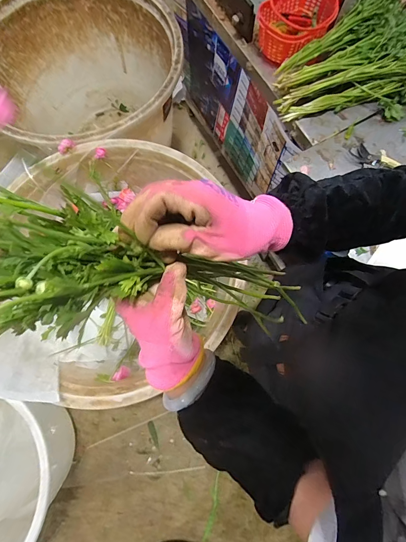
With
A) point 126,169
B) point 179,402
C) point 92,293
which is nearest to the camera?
point 92,293

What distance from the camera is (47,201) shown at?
100.6 centimetres

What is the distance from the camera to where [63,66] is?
1424 mm

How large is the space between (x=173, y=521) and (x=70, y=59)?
1971 millimetres

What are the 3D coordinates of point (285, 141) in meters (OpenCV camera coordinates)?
(0.233, -0.366, 0.815)

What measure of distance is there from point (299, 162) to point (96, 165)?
63.3 cm

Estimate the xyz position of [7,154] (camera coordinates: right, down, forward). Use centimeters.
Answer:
(-98.9, -61.0, 163.7)

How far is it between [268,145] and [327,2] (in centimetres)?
38.7

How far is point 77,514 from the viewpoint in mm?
1282

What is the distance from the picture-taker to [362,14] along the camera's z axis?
698mm

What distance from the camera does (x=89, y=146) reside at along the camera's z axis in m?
0.970

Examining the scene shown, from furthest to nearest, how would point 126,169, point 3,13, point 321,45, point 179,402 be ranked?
1. point 3,13
2. point 126,169
3. point 321,45
4. point 179,402

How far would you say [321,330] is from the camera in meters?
0.423

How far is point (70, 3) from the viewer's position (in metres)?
1.233

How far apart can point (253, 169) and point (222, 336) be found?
25.88 inches

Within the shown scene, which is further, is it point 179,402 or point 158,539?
point 158,539

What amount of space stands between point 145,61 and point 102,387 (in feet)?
4.477

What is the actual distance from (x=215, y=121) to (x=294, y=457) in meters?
1.287

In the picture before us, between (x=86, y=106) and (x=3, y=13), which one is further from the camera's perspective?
(x=86, y=106)

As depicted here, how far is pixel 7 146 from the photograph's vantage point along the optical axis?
1612mm

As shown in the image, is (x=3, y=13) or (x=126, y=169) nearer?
(x=126, y=169)

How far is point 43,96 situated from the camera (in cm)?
142.1

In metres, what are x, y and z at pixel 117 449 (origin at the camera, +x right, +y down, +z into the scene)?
(-0.316, 0.671, 1.302)
